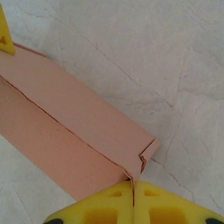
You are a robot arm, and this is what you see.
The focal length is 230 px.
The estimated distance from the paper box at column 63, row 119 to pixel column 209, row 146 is 15 centimeters.
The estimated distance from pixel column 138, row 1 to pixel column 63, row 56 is 10 centimeters.
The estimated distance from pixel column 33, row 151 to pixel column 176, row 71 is 15 centimeters.
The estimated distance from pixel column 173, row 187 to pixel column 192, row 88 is 10 centimeters.
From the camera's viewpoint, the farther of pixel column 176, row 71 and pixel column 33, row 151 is pixel column 176, row 71.
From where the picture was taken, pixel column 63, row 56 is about 25 centimeters away.
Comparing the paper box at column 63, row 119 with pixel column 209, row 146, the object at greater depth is pixel column 209, row 146.
